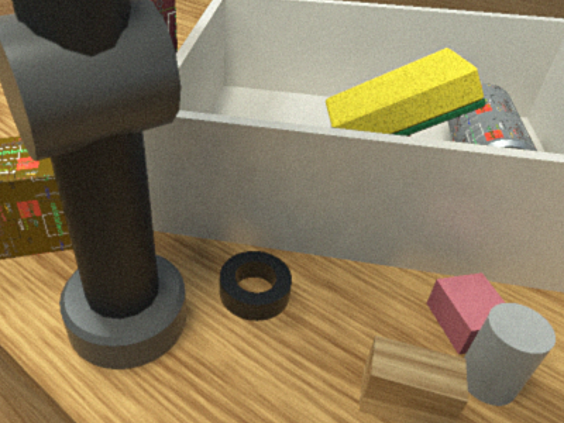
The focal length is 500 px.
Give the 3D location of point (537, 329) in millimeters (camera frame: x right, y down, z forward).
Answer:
(153, 71, 324)

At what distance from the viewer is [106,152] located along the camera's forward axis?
0.799ft

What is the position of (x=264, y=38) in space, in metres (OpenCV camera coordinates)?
(-0.023, -0.213, 0.617)

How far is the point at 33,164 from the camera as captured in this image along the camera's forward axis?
1.218 feet

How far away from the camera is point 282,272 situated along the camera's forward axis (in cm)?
39.3

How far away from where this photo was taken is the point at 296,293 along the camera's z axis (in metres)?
0.403

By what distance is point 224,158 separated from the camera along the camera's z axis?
384mm

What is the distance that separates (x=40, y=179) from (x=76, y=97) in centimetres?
18.0

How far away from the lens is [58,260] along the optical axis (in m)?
0.404

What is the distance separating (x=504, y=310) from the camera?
0.333 m

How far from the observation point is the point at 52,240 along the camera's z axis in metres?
0.401

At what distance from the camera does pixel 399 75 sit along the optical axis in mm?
436

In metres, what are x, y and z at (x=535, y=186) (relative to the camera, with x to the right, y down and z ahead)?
(0.175, -0.017, 0.373)
